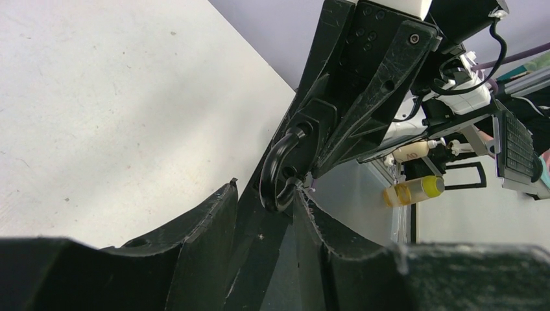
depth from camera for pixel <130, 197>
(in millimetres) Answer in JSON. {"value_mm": 432}
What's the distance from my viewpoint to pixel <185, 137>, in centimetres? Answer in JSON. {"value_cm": 53.4}
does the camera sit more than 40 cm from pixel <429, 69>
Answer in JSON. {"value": false}
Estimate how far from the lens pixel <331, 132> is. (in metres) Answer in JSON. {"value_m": 0.206}
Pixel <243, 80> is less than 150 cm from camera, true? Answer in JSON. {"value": true}
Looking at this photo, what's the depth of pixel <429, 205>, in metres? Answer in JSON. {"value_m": 2.681}
